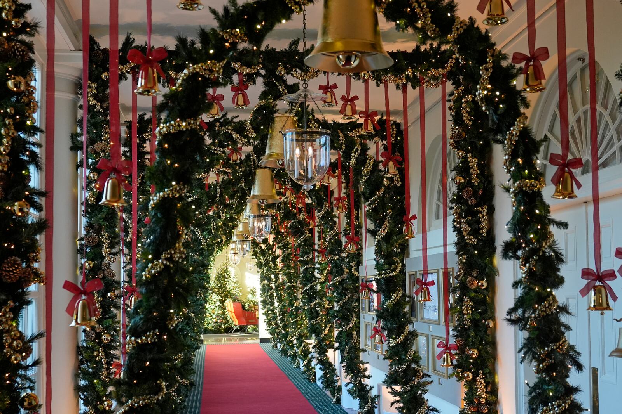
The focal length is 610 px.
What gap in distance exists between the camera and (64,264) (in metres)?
5.61

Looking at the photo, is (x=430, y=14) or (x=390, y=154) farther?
(x=390, y=154)

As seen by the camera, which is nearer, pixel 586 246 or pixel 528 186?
pixel 528 186

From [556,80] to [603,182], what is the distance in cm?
131

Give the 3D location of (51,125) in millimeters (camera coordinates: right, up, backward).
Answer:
(-1431, 447, -3346)

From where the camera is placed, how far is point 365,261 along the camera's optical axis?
10.5 m

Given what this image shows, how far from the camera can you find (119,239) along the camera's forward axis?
5664mm

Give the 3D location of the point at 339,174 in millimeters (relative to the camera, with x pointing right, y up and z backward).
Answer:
(365, 411, -7648)

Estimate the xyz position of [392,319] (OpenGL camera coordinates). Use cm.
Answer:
(89, -122, -659)

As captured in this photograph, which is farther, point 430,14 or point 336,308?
point 336,308

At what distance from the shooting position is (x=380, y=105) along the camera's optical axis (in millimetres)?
8633

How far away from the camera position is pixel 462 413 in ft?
19.8

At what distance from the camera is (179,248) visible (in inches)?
119

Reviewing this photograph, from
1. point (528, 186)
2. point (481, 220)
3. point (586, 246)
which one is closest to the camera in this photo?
point (528, 186)

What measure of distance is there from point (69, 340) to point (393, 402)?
328 cm

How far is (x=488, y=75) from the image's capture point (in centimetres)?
326

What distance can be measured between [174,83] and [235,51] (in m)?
2.00

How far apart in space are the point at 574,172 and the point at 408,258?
3934 millimetres

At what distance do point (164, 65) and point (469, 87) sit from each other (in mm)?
2894

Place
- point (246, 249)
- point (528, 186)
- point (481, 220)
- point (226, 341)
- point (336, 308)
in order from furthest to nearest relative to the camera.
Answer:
point (226, 341) → point (246, 249) → point (336, 308) → point (481, 220) → point (528, 186)

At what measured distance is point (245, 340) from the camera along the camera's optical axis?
74.3ft

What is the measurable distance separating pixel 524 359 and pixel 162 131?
2.19 m

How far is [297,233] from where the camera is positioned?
11.2 meters
